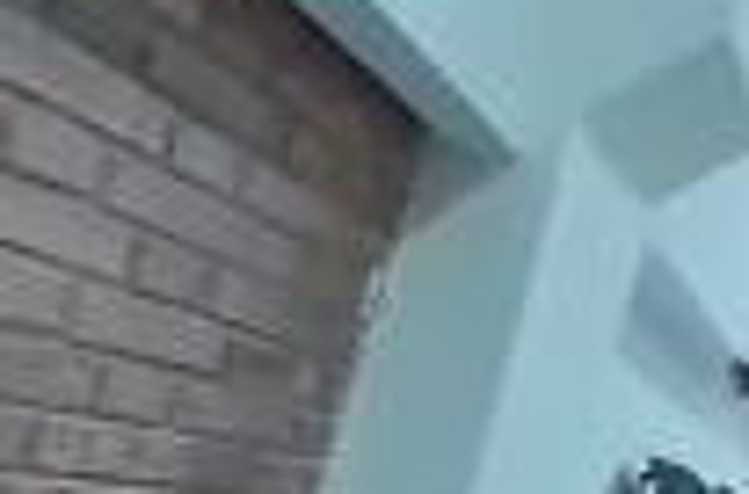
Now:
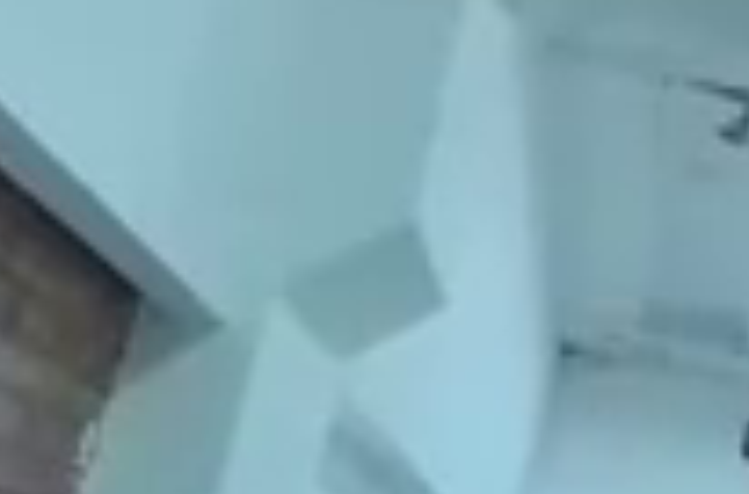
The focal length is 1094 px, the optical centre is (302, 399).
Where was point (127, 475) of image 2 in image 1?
[415, 325]
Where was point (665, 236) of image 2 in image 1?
out of view
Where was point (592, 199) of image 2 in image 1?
out of view
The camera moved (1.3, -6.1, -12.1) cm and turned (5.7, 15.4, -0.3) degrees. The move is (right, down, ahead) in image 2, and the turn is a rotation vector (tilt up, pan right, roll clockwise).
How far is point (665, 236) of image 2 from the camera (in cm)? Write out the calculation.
Same point in image 1: out of view, so can't triangulate
Depth by eye ≈ 468.7 cm
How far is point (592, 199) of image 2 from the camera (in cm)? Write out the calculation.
Same point in image 1: out of view, so can't triangulate
Depth by eye ≈ 453.1 cm
